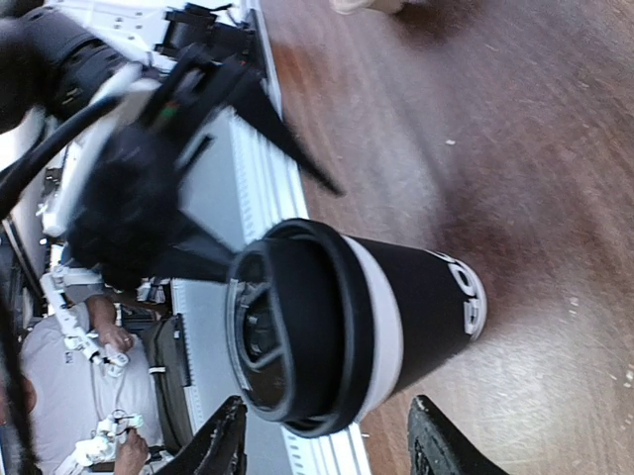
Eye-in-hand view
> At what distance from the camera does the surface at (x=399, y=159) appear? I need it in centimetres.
around 23.1 centimetres
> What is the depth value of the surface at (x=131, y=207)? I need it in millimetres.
around 69 millimetres
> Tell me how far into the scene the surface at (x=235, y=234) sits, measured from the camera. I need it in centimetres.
around 44.8 centimetres
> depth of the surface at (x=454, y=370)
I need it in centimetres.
around 18.4 centimetres
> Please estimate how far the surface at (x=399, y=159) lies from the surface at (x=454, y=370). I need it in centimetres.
around 14.7 centimetres
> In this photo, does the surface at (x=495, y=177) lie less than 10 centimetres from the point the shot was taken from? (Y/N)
N
